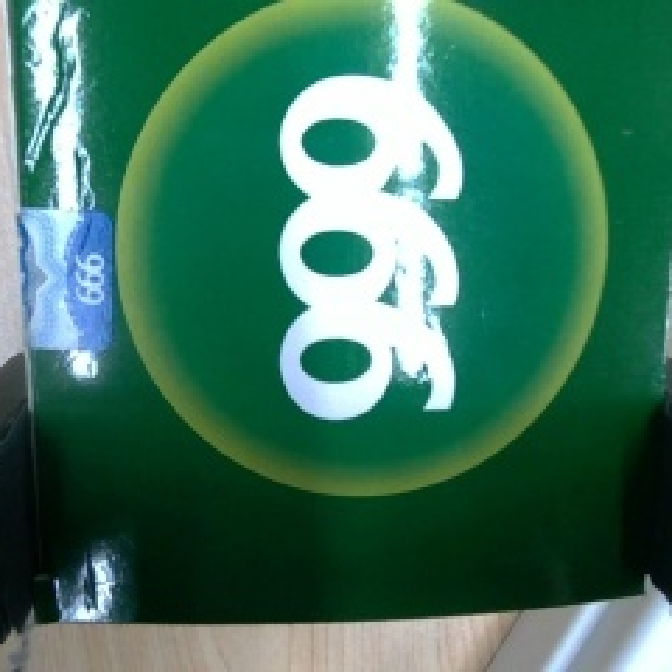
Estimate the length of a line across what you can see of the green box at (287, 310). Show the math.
Physical size ≈ 6.3 cm
Edges: (29, 310), (667, 310)
Size in the image = 667 − 29 = 638 px
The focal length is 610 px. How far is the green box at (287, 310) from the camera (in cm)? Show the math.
Depth = focal length × physical size / size in the image = 610 × 6.3 / 638 = 6.0 cm
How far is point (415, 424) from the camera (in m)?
0.060
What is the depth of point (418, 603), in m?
0.065
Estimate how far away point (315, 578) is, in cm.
6.3
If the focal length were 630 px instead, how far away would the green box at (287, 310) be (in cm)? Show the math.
Depth = focal length × physical size / size in the image = 630 × 6.3 / 638 = 6.2 cm
